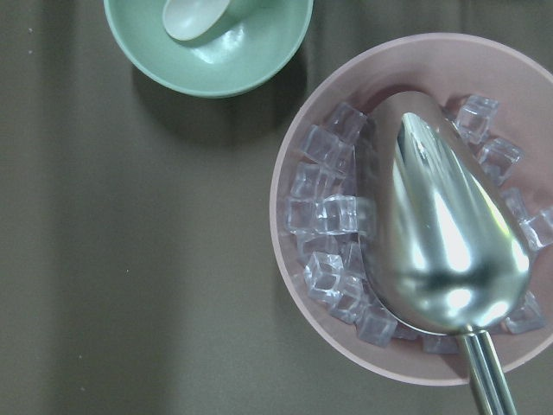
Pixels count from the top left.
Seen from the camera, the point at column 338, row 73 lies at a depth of 224mm.
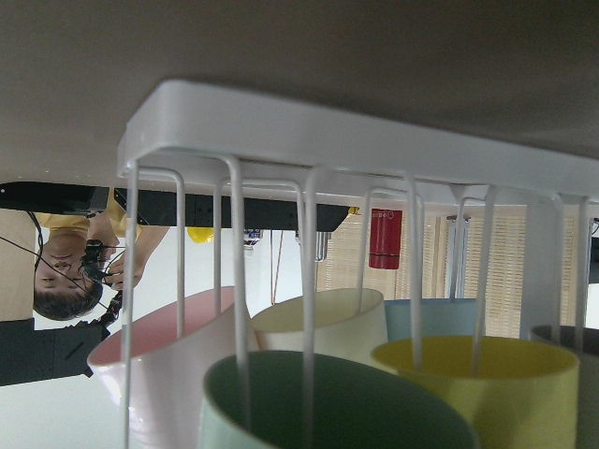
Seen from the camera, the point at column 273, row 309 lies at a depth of 254mm.
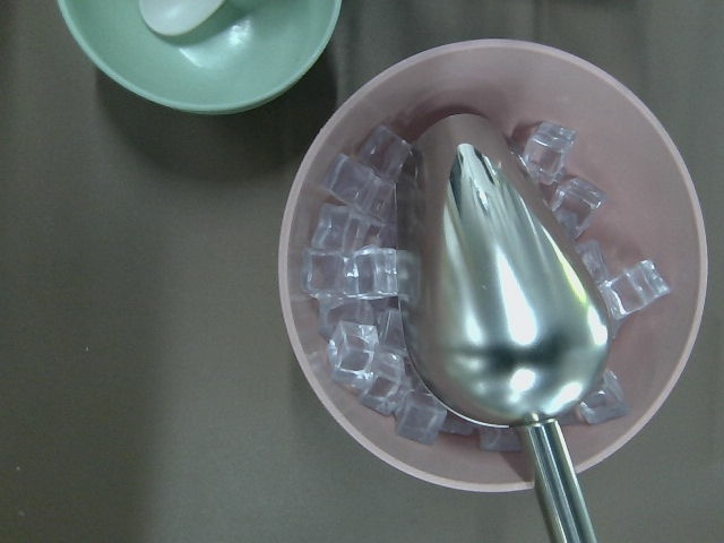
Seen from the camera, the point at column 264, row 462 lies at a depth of 311mm.
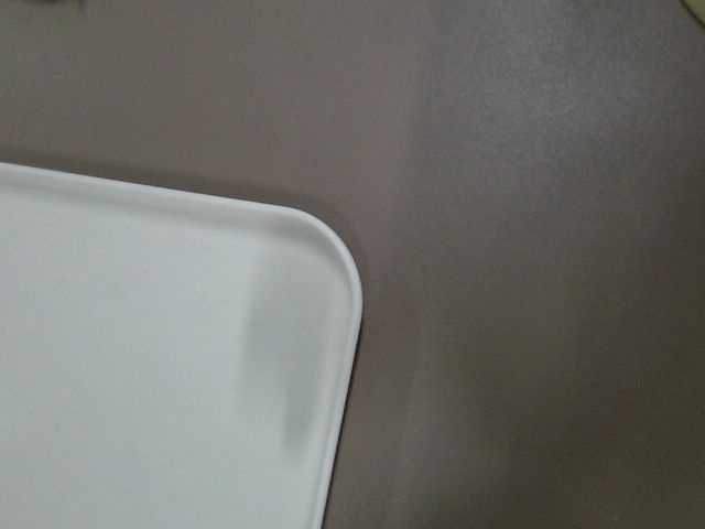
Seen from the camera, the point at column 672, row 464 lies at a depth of 165mm.
